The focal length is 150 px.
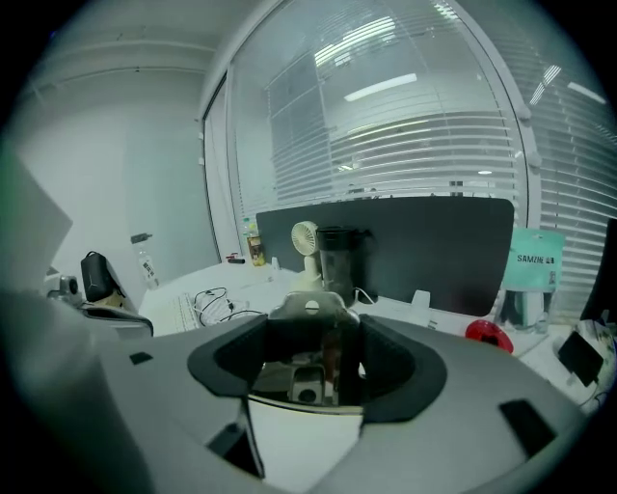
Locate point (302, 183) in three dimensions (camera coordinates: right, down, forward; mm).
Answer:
(-30, -235, 524)

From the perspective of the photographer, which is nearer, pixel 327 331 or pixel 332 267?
pixel 327 331

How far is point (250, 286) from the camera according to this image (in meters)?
0.501

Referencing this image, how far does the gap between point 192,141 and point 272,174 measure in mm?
1605

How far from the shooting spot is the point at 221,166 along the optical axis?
4.760 ft

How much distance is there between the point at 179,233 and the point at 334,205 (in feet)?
5.573

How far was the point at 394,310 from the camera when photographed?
0.967 ft

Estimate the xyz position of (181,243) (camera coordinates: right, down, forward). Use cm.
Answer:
(-137.8, -2.6, 127.1)

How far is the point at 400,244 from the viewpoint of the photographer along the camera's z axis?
0.888ft

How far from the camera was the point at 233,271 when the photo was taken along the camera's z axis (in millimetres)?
652

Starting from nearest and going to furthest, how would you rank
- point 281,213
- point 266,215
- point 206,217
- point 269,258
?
point 281,213 → point 266,215 → point 269,258 → point 206,217

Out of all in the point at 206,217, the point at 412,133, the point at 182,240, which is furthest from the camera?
the point at 206,217

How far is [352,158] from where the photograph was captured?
0.376m

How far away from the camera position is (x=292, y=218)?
473 mm

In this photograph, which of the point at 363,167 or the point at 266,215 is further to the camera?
the point at 266,215

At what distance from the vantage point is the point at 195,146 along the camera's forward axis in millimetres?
1250

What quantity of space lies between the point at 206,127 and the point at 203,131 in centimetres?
6.2

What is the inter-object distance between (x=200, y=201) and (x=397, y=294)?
1932mm

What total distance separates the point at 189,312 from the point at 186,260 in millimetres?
1451

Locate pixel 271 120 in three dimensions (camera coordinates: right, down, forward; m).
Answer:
(-0.182, -0.594, 0.550)

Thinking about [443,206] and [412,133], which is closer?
[443,206]

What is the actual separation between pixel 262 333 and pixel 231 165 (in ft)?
3.524

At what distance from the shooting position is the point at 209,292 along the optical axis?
0.450 m
